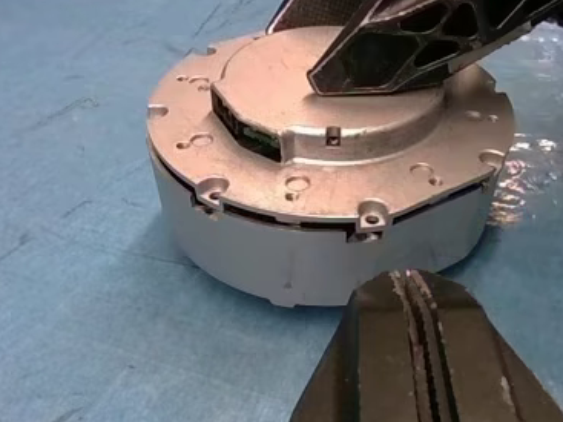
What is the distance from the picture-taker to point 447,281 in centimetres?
8.8

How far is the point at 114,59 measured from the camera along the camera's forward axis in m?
0.274

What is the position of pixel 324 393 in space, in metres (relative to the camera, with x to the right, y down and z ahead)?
(0.005, 0.021, 0.070)

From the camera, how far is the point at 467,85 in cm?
15.7

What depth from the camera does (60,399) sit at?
0.135m

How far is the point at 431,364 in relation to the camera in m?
0.070

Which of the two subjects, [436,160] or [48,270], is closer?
[436,160]

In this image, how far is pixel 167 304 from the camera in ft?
0.507

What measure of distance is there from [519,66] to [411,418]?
0.220 metres

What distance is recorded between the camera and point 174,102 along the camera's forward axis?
0.151m

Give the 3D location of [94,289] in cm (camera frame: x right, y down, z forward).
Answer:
(-4.8, 2.0, 16.1)

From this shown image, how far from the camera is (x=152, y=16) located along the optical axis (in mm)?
311

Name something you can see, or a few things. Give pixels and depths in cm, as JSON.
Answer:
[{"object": "low round silver drum", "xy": [309, 240], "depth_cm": 12.6}]

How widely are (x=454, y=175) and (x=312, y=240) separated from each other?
3.5 cm

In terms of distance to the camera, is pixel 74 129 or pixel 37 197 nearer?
pixel 37 197

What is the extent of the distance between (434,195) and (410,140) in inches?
0.68

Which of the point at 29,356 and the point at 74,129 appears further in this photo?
the point at 74,129
